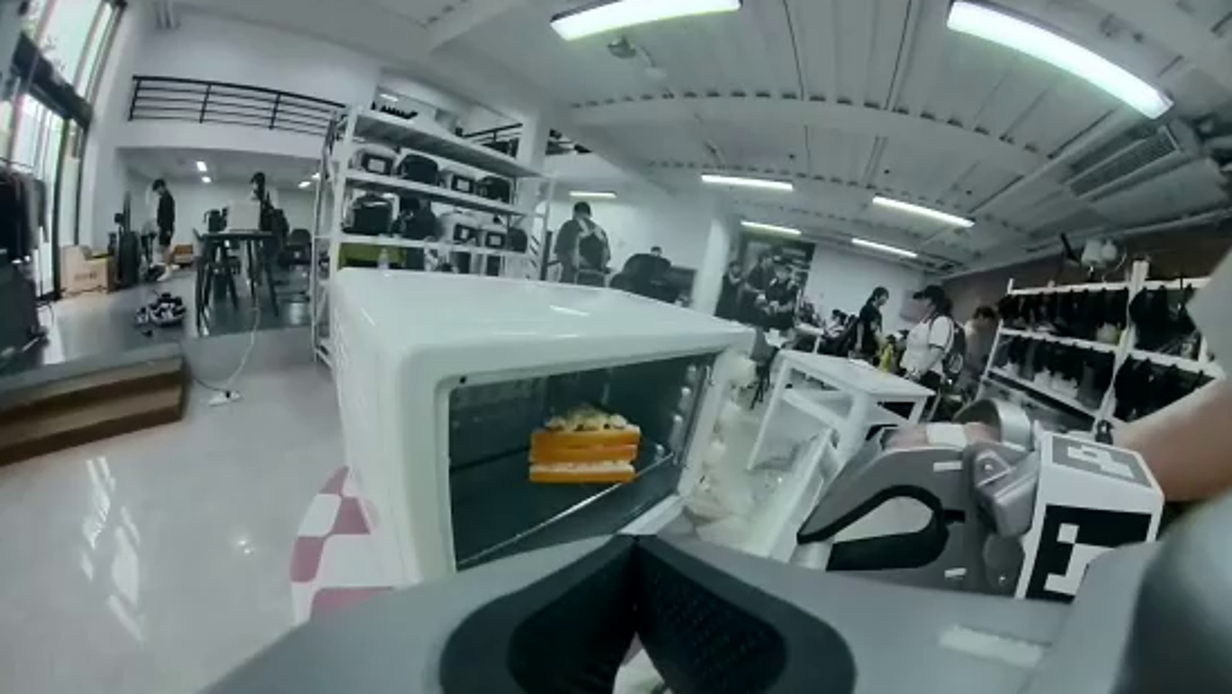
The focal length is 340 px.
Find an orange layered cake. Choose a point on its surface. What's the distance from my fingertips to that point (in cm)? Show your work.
Where the fingertips would meet: pixel (650, 524), depth: about 11.0 cm
Orange layered cake: pixel (584, 445), depth: about 32.8 cm
Ahead = object depth - fingertip depth = 32.8 - 11.0 = 21.8 cm
Right of the fingertips: about -5.0 cm
Down from the fingertips: about 2.3 cm
Total distance = sqrt(ahead^2 + right^2 + down^2) = sqrt(21.8^2 + (-5.0)^2 + 2.3^2) = 22.5 cm
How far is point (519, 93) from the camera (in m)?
2.77
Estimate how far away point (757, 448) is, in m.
1.87
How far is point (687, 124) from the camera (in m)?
3.25
